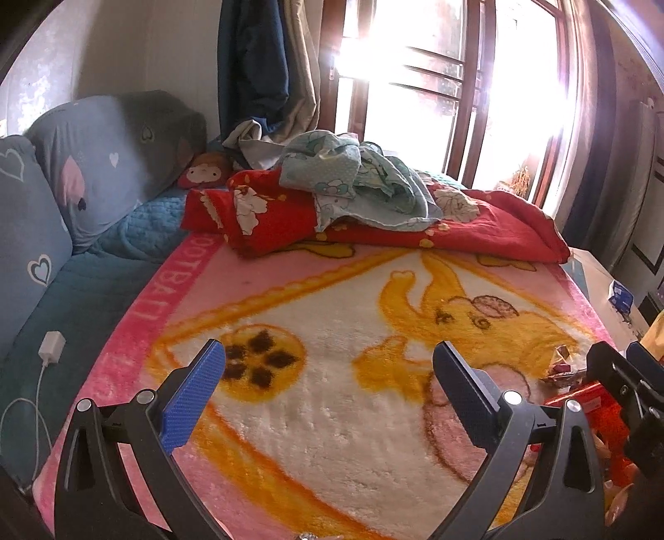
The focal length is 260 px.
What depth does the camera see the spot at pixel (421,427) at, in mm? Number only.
181

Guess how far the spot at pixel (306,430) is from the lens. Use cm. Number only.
17.9

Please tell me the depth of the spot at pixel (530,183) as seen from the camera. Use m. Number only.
1.512

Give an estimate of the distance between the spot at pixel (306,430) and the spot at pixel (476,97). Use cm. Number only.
175.7

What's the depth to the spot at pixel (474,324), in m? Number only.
0.279

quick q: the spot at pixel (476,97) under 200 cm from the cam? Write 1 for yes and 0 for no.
1

